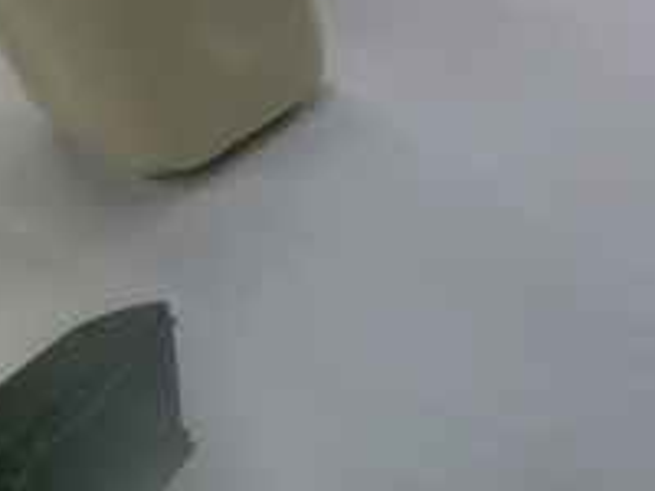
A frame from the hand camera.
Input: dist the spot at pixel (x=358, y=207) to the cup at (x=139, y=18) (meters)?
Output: Straight line: 0.075 meters.
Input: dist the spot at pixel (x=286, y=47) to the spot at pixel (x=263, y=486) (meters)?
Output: Straight line: 0.132 meters.
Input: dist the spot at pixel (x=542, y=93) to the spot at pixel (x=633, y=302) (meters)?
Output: Straight line: 0.095 meters.
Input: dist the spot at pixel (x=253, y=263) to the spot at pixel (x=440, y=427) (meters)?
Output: Straight line: 0.073 meters.
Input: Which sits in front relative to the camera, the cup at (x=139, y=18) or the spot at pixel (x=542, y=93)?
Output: The cup at (x=139, y=18).
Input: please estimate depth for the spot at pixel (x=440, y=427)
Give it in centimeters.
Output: About 15.5 centimeters from the camera.
